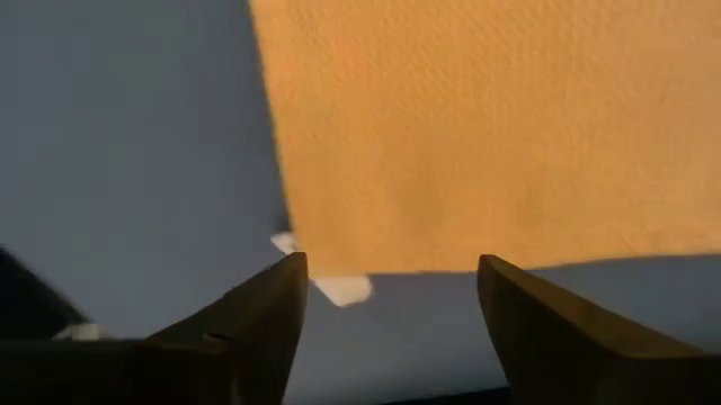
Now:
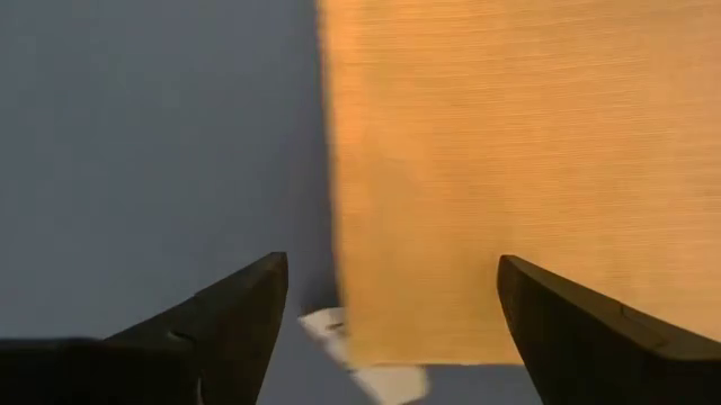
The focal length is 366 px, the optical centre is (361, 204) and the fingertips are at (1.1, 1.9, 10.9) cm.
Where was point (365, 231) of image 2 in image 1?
[306, 167]
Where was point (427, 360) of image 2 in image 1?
[373, 271]
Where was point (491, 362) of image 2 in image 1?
[428, 270]
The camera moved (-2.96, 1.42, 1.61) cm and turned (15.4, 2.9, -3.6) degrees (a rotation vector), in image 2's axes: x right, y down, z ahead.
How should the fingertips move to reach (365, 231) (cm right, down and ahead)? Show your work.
Match in image 1: (306, 167)
Lens distortion: small
Without the rotation = (306, 167) rotated by (-15.4, -2.9, 3.6) degrees = (286, 262)
Shift in x = 286 - 365 = -79 px
Pixels from centre = 286 - 361 = -75 px
Depth = (focal length · move right - pixels from centre · move ahead) / shift = (366 · (-2.96) - (-75) · 1.61) / (-79) = (-1083.36 - (-120.75)) / (-79) = -962.61 / (-79) = 12.2 cm
Right of the camera = (x - centre x) · depth / focal length = (365 - 361) · 12.2 / 366 = 0.1 cm
Down from the camera = (y - centre y) · depth / focal length = (231 - 204) · 12.2 / 366 = 0.9 cm
From the fingertips = (right, down, depth) - fingertips = (0.1, 0.9, 12.2) - (1.1, 1.9, 10.9) = (-1.0, -1.0, 1.3) cm
Between the fingers? maybe
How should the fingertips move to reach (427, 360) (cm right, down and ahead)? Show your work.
Match in image 1: (373, 271)
Lens distortion: small
Without the rotation = (373, 271) rotated by (-15.4, -2.9, 3.6) degrees = (347, 381)
Shift in x = 347 - 427 = -80 px
Pixels from centre = 347 - 361 = -14 px
Depth = (focal length · move right - pixels from centre · move ahead) / shift = (366 · (-2.96) - (-14) · 1.61) / (-80) = (-1083.36 - (-22.54)) / (-80) = -1060.82 / (-80) = 13.3 cm
Right of the camera = (x - centre x) · depth / focal length = (427 - 361) · 13.3 / 366 = 2.4 cm
Down from the camera = (y - centre y) · depth / focal length = (360 - 204) · 13.3 / 366 = 5.7 cm
From the fingertips = (right, down, depth) - fingertips = (2.4, 5.7, 13.3) - (1.1, 1.9, 10.9) = (1.3, 3.8, 2.4) cm
Between the fingers? no
